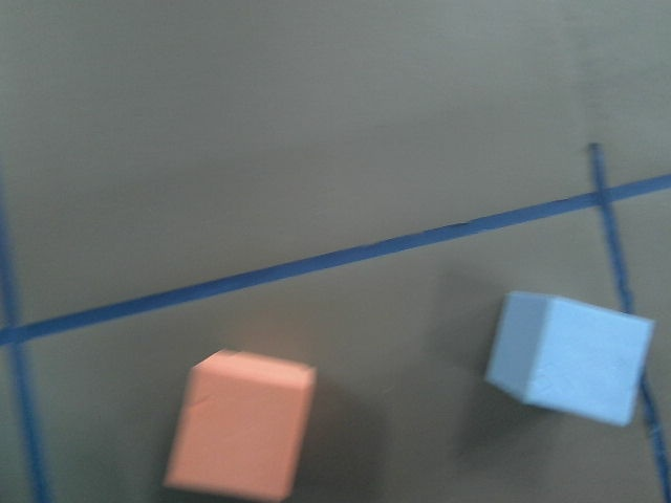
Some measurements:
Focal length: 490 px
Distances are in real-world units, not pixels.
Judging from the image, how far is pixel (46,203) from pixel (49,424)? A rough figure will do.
142 mm
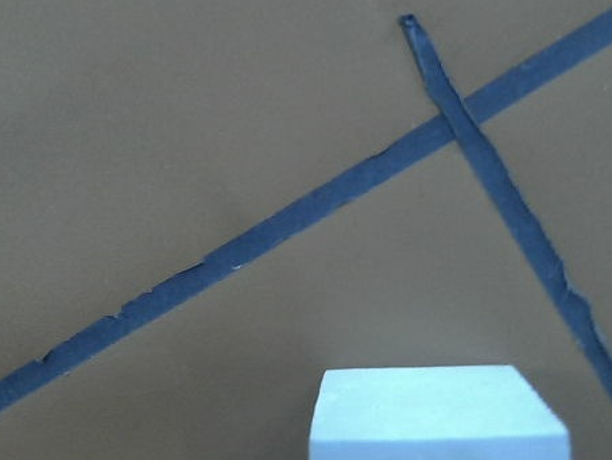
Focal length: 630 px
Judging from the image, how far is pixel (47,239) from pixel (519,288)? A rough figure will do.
161 mm
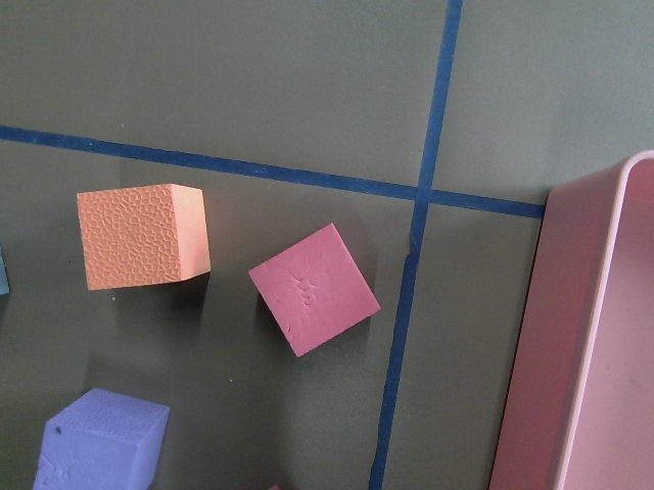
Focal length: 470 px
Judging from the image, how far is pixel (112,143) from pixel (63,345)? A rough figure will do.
157 mm
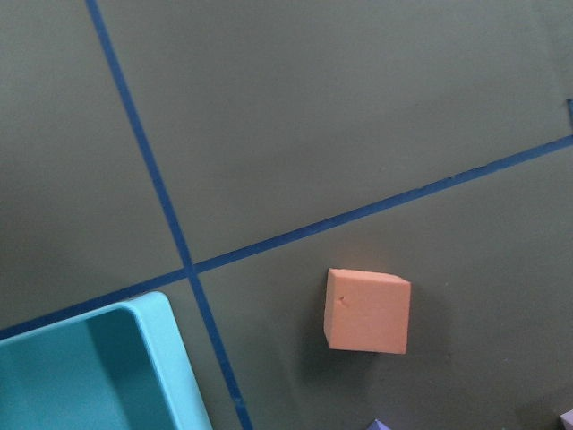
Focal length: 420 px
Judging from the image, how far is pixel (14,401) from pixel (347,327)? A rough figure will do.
321 mm
